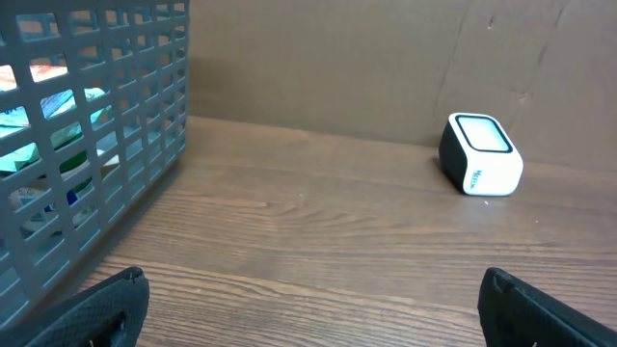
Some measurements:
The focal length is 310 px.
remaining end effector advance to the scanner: 14 inches
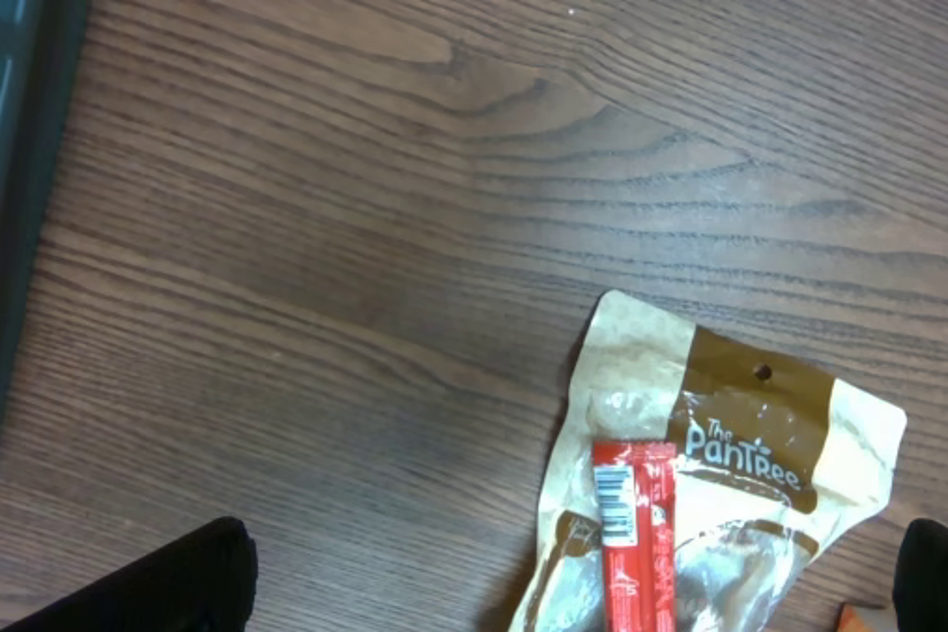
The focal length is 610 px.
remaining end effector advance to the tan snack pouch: 5 inches
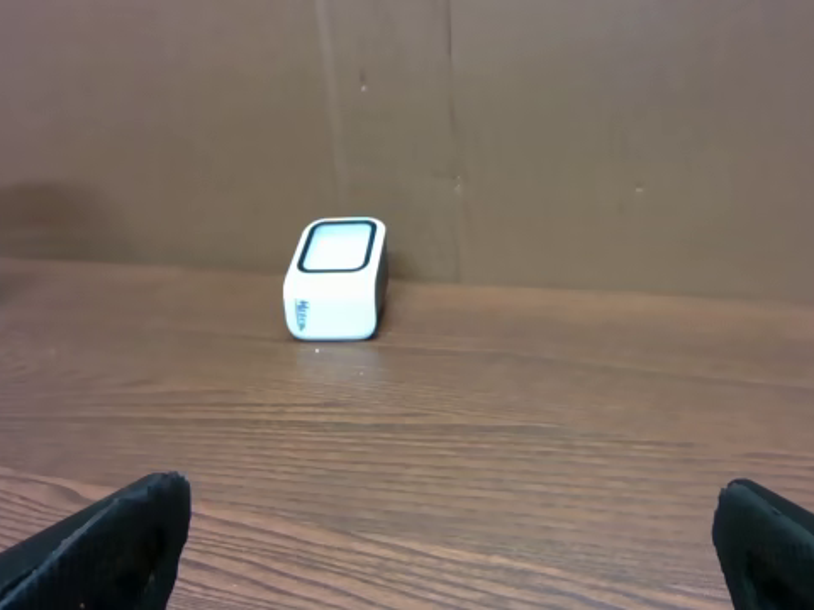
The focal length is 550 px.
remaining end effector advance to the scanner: 16 inches
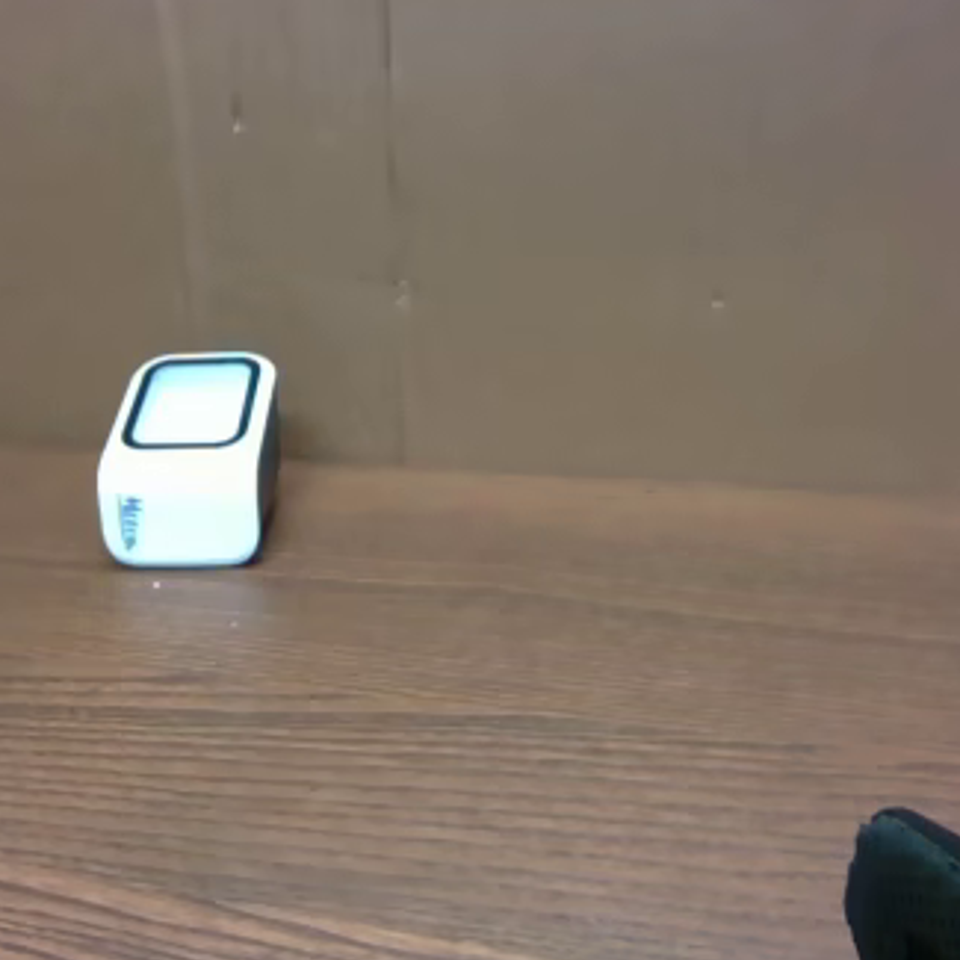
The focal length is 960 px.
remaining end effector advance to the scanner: 16 inches
